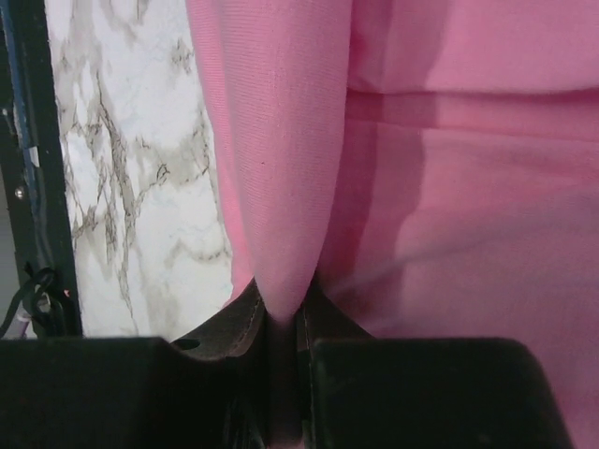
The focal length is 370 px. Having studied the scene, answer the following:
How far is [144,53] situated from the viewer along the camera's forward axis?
188 millimetres

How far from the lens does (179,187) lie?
19.4 cm

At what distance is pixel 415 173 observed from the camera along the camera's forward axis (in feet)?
0.36

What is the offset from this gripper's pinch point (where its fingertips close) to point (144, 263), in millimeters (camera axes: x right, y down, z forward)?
(-93, 3, 81)

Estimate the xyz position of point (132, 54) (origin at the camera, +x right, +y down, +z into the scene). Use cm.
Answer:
(-9.1, -9.2, 19.4)

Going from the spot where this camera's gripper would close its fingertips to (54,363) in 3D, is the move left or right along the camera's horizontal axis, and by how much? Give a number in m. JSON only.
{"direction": "left", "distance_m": 0.016}

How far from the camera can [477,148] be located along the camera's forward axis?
0.10 metres

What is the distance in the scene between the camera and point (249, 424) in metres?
0.08

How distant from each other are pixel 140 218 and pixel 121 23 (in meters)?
0.11

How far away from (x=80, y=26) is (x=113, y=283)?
0.548 feet

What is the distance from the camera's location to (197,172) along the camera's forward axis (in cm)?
18.3

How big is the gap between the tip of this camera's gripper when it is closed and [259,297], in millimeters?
41

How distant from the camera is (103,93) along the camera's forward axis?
0.718 feet

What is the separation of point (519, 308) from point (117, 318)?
263mm

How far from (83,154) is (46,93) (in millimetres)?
62

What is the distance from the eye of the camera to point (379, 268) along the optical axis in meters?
0.12

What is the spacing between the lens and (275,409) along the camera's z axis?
0.337ft

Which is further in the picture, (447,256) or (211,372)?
(447,256)

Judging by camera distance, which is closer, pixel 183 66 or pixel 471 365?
pixel 471 365

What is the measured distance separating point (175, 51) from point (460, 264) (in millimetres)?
158

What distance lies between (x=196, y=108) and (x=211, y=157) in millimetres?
25

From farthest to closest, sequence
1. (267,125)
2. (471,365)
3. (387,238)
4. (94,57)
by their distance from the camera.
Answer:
(94,57) > (387,238) > (267,125) > (471,365)

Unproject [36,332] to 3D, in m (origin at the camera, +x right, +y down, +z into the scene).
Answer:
(-0.261, 0.104, 0.357)

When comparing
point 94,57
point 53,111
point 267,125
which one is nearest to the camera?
point 267,125

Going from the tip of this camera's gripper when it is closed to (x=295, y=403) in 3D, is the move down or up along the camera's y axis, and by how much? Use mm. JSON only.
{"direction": "down", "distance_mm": 30}

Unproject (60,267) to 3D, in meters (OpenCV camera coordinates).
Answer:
(-0.209, 0.035, 0.315)

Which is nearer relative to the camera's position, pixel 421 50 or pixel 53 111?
pixel 421 50
